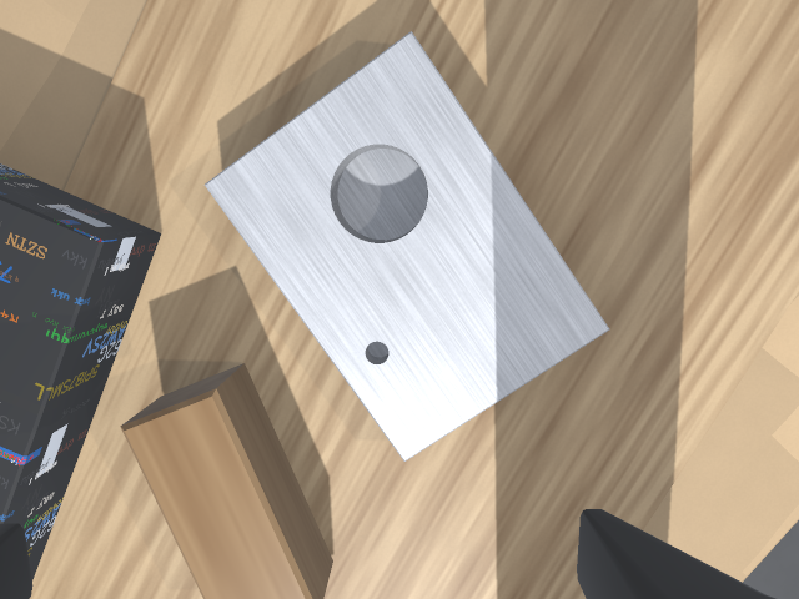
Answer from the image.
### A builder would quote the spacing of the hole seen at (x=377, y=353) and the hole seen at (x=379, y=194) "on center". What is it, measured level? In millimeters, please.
48

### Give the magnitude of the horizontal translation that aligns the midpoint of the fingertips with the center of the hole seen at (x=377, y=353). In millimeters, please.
3

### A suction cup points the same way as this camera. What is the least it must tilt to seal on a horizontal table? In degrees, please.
9

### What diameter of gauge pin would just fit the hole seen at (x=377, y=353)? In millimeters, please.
7

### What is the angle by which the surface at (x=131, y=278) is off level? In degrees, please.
90

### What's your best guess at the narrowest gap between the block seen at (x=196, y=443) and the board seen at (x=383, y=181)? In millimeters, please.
29

